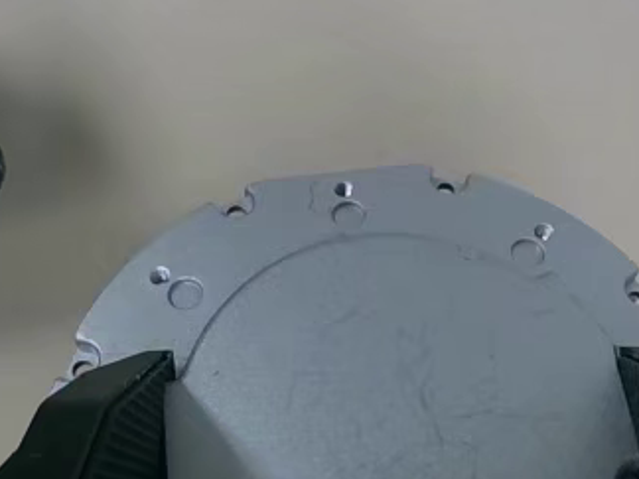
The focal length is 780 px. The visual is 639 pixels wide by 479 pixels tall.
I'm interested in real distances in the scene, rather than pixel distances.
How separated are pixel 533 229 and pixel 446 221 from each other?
0.040ft

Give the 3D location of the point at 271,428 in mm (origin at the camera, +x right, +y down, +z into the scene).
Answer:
(-6, 22, 90)

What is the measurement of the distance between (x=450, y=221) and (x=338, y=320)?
23mm

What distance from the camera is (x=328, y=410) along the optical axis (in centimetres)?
9.1

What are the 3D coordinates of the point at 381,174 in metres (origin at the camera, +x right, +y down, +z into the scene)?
(0.009, -0.009, 0.113)

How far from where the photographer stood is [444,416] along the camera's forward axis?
91 mm

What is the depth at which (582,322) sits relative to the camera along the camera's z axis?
3.89 inches

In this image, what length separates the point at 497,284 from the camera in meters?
0.10

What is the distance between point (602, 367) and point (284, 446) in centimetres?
4.0

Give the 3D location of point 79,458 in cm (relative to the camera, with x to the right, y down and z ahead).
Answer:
(-2.1, 1.9, 6.7)

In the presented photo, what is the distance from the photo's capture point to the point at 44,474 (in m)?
0.07

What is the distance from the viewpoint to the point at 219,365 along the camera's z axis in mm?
94

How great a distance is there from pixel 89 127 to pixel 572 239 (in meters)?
0.12

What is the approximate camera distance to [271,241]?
10.5 centimetres

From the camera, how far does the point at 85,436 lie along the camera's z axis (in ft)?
0.23

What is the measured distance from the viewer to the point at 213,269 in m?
0.10
